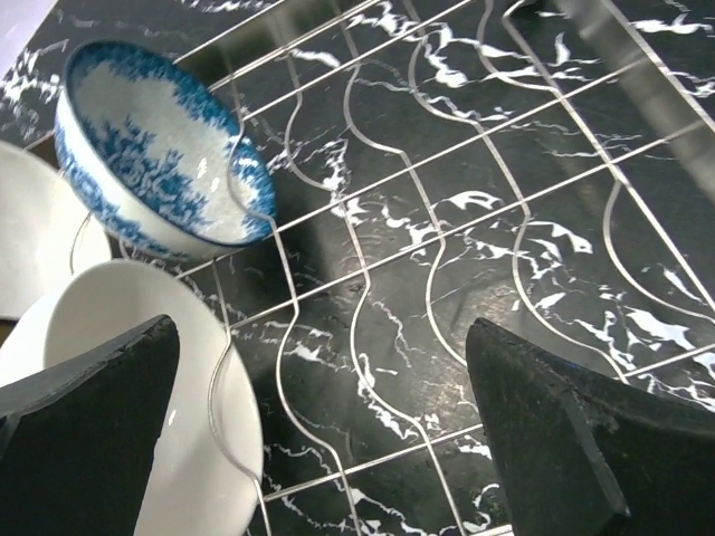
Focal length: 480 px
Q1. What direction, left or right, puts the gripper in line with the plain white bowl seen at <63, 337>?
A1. Should be left.

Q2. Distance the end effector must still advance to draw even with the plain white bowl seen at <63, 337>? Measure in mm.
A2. 8 mm.

